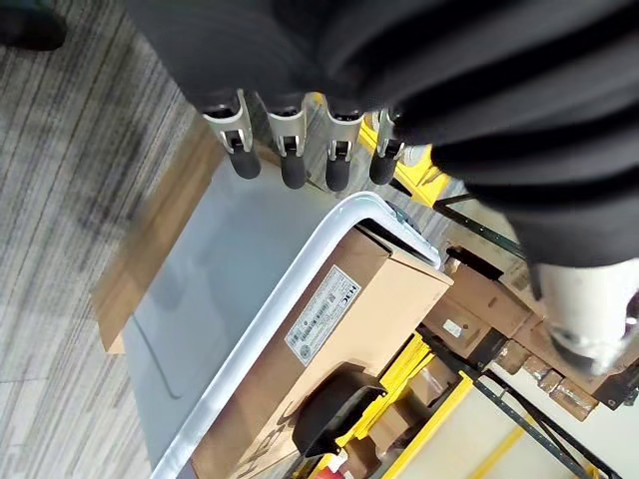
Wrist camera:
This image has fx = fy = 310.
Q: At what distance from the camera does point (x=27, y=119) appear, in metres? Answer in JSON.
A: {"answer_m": 0.485}
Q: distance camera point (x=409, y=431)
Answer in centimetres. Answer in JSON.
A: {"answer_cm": 200.6}
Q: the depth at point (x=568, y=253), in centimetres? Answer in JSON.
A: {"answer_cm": 8.8}
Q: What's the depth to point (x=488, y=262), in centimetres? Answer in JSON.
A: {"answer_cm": 180.7}
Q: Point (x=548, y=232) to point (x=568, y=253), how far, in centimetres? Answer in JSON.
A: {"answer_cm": 1.3}
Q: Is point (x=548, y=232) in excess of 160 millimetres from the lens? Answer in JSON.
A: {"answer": false}
